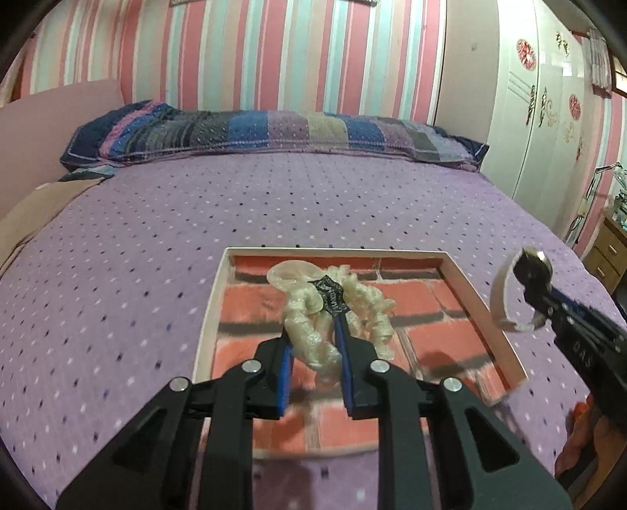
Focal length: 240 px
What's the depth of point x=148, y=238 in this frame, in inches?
14.3 inches
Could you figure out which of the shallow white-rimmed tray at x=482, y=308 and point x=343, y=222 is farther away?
Point x=343, y=222
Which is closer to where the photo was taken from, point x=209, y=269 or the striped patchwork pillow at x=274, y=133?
Point x=209, y=269
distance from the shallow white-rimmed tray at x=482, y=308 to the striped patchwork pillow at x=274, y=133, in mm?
896 millimetres
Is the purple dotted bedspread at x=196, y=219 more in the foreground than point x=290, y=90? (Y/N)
Y
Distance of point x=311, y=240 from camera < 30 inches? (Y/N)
Y
